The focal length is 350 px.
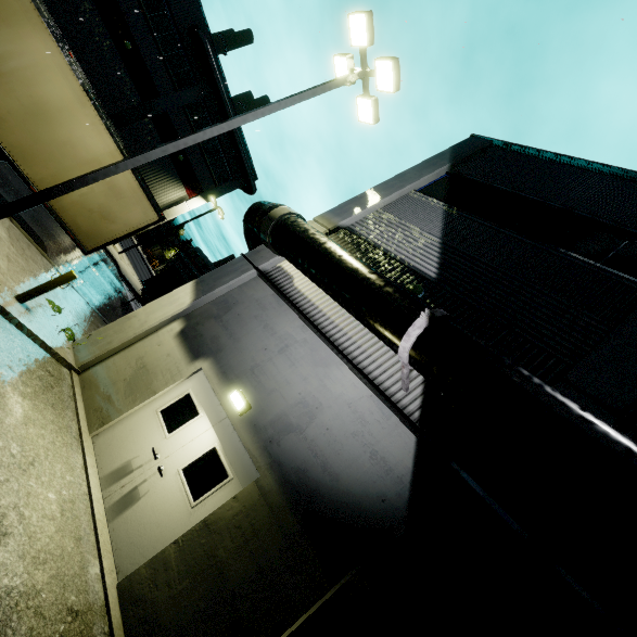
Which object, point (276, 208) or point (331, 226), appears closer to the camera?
point (276, 208)

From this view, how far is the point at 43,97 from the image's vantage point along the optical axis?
30.4 feet

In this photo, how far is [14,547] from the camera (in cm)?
418

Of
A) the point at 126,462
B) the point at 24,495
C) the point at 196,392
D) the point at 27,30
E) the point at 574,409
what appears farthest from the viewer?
the point at 27,30

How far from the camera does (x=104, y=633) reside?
15.3ft

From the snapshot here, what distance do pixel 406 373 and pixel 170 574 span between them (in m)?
4.74

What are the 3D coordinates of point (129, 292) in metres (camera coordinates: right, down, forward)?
(-13.85, -1.93, 26.07)

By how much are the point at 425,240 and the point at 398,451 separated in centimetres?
601

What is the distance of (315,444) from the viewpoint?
6.16 meters

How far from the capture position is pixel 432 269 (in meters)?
8.66

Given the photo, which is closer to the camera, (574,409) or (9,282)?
(574,409)

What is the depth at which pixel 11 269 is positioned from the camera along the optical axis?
27.3 ft

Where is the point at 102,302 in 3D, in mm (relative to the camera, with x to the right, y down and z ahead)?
(-9831, -750, 16215)

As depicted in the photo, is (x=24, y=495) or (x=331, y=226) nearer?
(x=24, y=495)

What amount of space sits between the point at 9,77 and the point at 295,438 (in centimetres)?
1110

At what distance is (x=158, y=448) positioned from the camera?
268 inches

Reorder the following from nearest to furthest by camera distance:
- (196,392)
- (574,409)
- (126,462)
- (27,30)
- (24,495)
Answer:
(574,409), (24,495), (126,462), (196,392), (27,30)

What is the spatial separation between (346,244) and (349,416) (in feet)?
17.8

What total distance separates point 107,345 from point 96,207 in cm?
520

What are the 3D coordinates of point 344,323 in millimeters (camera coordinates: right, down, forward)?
(615, 122, 7980)

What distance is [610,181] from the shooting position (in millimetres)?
9769

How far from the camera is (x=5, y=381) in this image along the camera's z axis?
5.90 metres

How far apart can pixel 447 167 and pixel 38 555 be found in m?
13.6
